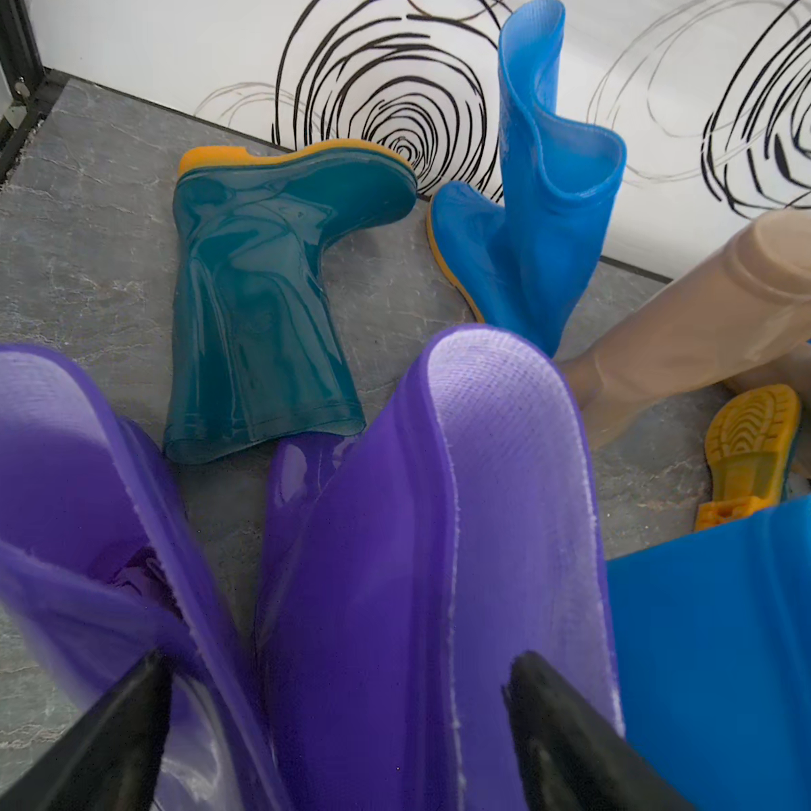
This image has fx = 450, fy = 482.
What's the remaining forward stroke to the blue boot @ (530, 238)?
Approx. 10.4 in
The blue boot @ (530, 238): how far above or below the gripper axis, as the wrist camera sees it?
Up: 1.8 in
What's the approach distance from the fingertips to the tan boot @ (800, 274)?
Approx. 6.3 in
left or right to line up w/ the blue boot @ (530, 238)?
Right
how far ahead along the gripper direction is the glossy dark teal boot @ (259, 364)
Approx. 10.8 in
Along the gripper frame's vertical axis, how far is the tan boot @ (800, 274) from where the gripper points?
Up: 1.8 in
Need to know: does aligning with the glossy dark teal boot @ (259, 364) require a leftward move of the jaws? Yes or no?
Yes
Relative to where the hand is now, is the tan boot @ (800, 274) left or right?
Right
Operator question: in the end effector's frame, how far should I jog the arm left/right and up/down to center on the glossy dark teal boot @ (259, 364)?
Left: 2.6 in and down: 1.7 in
